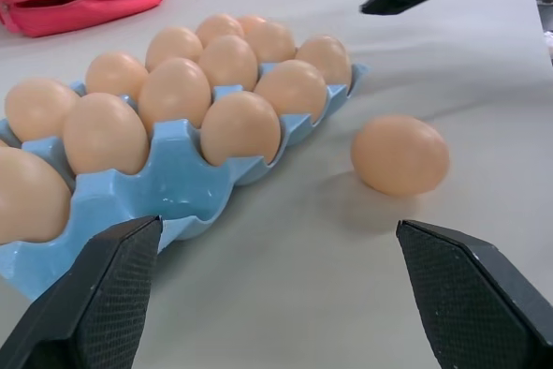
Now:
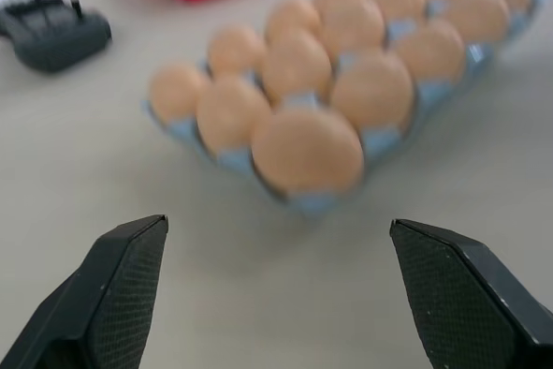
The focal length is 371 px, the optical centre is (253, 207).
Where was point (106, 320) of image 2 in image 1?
on the gripper
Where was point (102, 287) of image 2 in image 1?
on the gripper
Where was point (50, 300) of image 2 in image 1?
on the gripper
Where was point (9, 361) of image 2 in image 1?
on the gripper
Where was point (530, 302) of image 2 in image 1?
on the gripper
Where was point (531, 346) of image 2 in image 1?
on the gripper
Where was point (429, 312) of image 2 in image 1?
on the gripper
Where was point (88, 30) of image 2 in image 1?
out of view
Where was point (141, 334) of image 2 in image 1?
on the gripper
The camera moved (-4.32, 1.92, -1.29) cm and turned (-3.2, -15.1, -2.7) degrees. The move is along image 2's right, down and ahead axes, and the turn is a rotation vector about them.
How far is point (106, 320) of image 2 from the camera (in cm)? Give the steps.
Same point in image 1: it moves with the camera, so can't triangulate
Depth ≈ 6.2 cm
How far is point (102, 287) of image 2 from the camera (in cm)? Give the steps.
Same point in image 1: it moves with the camera, so can't triangulate
Depth ≈ 6.3 cm
